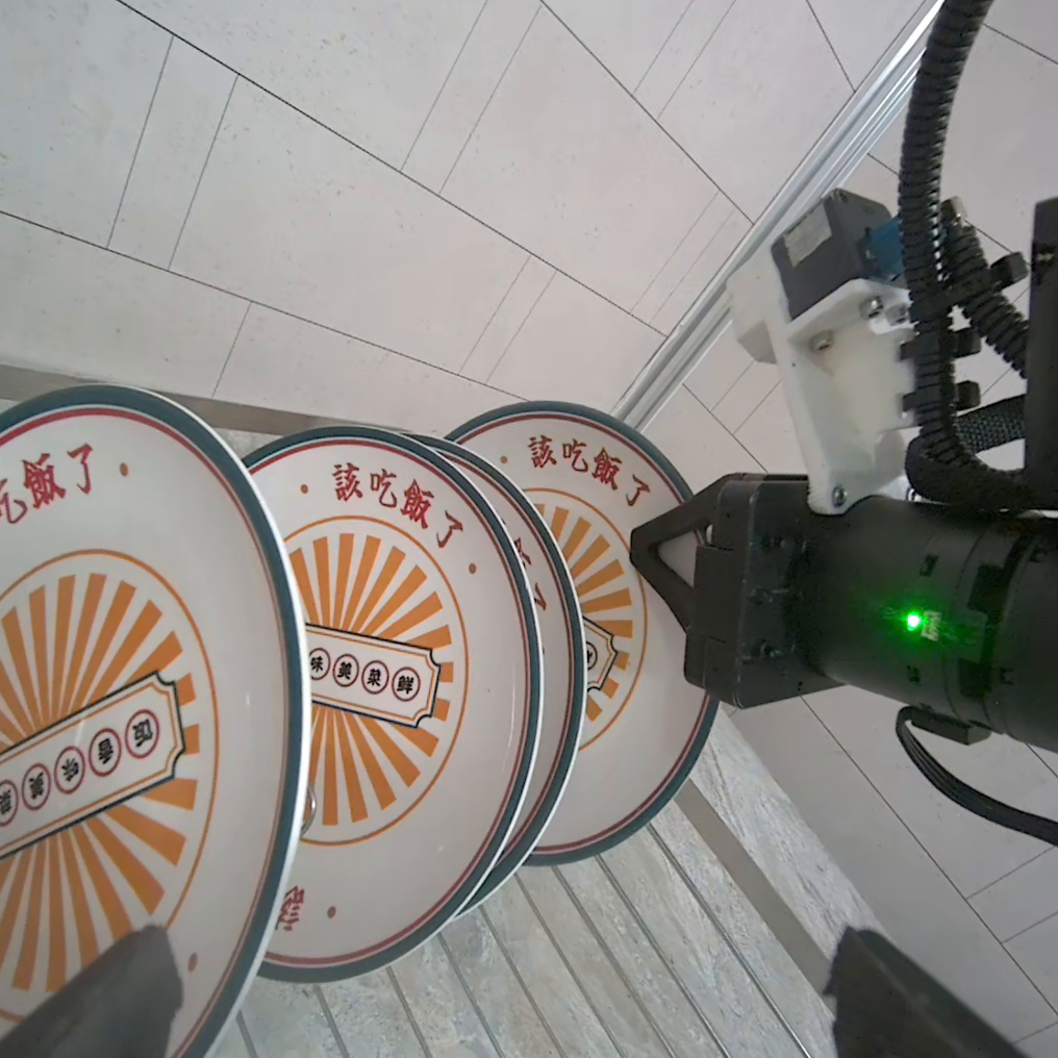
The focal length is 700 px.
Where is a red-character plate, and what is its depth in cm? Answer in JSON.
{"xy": [586, 467], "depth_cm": 32.3}
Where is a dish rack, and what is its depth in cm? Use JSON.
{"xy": [608, 1009], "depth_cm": 35.6}
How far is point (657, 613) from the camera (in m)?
0.30
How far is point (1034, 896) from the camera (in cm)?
58.2
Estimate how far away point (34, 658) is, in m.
0.20
